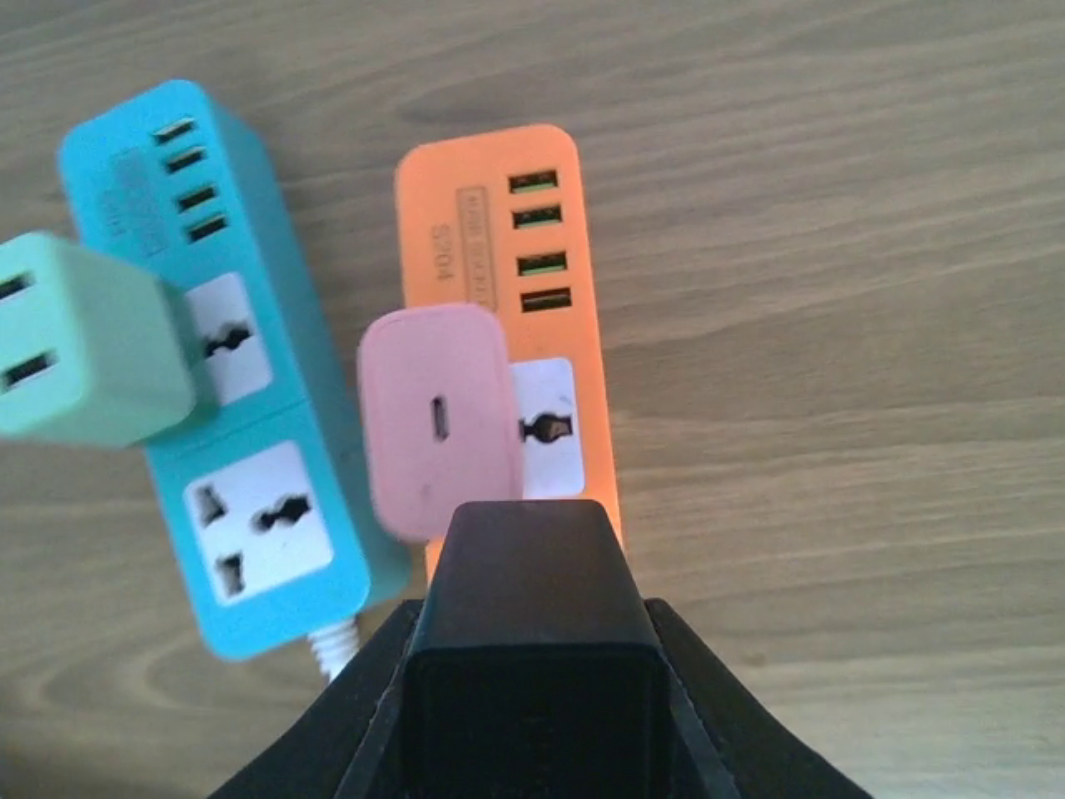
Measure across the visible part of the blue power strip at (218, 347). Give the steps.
Actual size ≈ 15.7 cm
Edge pixels: (131, 100), (317, 628)
Apparent size = √((317 - 131)² + (628 - 100)²) = 560 px
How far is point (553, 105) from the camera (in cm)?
19.9
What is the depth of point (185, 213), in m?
0.179
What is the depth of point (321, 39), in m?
0.212
